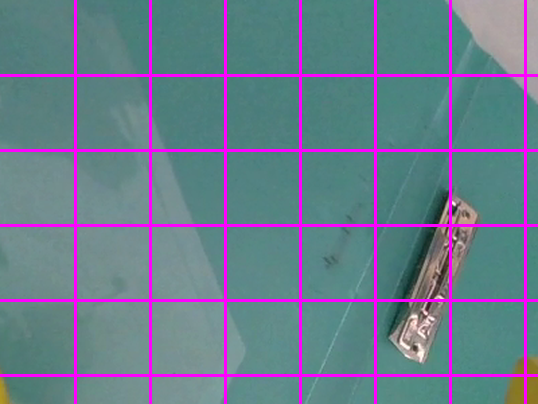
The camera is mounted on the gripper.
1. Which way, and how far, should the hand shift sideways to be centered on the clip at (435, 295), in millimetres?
right: 101
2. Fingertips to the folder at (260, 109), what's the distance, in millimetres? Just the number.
181
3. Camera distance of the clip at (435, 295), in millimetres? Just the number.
292
